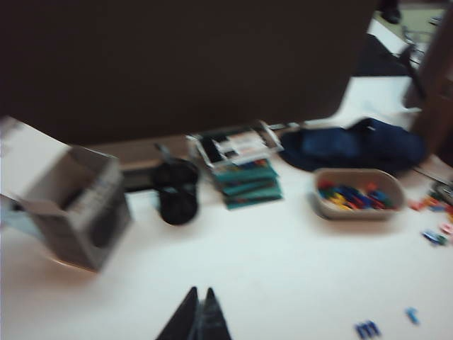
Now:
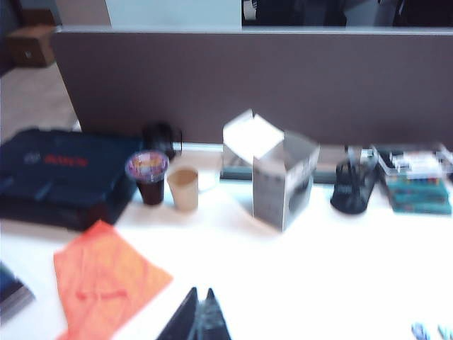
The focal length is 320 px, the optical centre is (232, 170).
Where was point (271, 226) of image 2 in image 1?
[83, 265]
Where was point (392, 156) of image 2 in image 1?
[216, 143]
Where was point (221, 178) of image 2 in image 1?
[17, 208]
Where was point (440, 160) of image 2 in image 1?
[265, 140]
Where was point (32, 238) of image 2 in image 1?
out of view
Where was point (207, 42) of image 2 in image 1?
out of view
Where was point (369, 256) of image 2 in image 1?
[200, 272]
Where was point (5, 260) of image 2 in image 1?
out of view
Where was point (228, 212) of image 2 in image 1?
[25, 259]
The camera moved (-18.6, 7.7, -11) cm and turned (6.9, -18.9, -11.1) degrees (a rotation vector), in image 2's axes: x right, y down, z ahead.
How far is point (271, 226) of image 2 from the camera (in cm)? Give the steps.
Same point in image 1: (83, 265)
Lens distortion: small
Without the rotation = (83, 265) rotated by (-6.9, 18.9, 11.1) degrees = (177, 278)
Parallax in x = 177 - 271 = -94 px
Pixels from centre = 177 - 232 = -55 px
Depth = (focal length * move right - pixels from centre * move ahead) / parallax = (320 * (-18.6) - (-55) * (-11)) / (-94) = (-5952 - 605) / (-94) = -6557 / (-94) = 69.8 cm
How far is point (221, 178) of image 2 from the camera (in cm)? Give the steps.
Same point in image 1: (17, 208)
Lens distortion: small
Without the rotation = (17, 208) rotated by (-6.9, 18.9, 11.1) degrees = (138, 212)
Parallax in x = 138 - 221 = -83 px
Pixels from centre = 138 - 232 = -94 px
Depth = (focal length * move right - pixels from centre * move ahead) / parallax = (320 * (-18.6) - (-94) * (-11)) / (-83) = (-5952 - 1034) / (-83) = -6986 / (-83) = 84.2 cm
